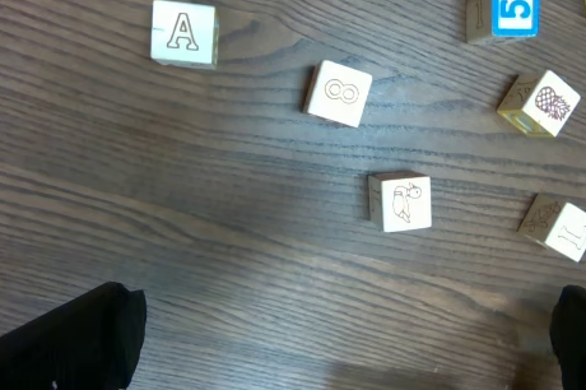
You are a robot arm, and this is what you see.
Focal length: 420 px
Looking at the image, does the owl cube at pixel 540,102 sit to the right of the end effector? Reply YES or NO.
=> YES
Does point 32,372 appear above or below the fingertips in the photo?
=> below
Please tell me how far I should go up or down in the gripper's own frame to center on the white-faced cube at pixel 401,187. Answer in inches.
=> 1.8 inches down
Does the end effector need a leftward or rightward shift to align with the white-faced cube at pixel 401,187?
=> right
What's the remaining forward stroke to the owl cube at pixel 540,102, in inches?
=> 6.7 inches
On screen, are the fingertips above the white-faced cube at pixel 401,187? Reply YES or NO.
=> NO
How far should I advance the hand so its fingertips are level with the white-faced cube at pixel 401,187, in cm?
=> 13.7 centimetres
